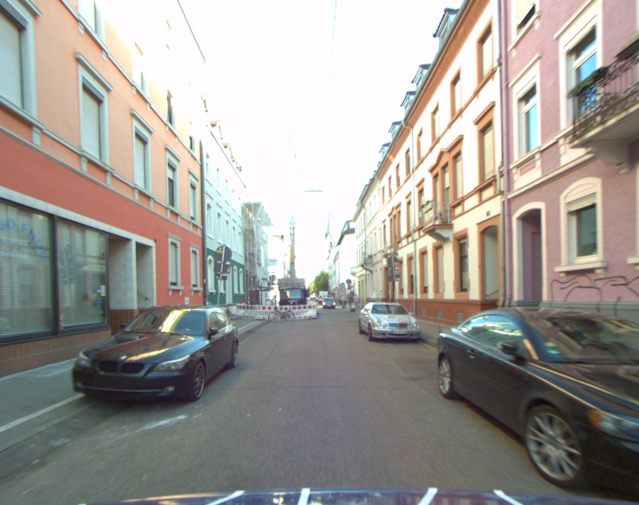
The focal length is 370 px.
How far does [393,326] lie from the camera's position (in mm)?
12546

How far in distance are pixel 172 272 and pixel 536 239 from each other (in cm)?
1337

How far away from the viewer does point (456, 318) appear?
1591 centimetres

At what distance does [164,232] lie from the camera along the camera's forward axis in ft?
48.7

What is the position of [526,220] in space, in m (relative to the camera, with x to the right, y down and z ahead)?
(6.11, -0.88, 11.51)

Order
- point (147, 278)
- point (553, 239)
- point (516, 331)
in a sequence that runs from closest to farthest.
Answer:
1. point (516, 331)
2. point (553, 239)
3. point (147, 278)

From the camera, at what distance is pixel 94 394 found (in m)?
4.73

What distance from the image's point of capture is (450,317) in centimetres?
1662

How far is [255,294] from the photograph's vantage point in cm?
3648

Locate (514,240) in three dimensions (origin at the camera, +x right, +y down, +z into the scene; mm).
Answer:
(5854, -304, 11653)

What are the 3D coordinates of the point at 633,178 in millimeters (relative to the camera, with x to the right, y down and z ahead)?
(5903, -1352, 7522)

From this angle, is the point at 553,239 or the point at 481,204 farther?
the point at 481,204

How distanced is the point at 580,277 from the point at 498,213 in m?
4.39

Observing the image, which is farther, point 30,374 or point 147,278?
point 147,278

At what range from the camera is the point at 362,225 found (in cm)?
4690

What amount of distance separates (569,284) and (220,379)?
27.6 ft

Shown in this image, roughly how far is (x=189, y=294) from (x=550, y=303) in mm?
14153

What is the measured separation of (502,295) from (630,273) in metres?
4.92

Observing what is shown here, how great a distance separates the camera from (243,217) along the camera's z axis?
32.1 m

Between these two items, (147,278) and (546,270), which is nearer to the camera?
(546,270)

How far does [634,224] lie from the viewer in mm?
7362

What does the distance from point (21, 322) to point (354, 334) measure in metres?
11.6

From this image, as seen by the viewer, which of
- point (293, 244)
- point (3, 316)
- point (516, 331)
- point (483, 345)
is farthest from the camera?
point (293, 244)
